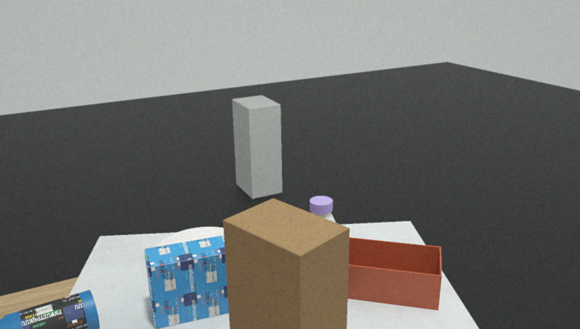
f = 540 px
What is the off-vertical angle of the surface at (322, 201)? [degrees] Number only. 89
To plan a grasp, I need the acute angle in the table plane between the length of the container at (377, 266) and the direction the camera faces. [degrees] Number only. 76
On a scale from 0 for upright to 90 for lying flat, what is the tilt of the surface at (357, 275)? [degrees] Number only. 0
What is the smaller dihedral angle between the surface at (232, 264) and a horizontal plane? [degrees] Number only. 90
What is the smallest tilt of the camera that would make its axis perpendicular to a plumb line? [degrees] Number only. 21
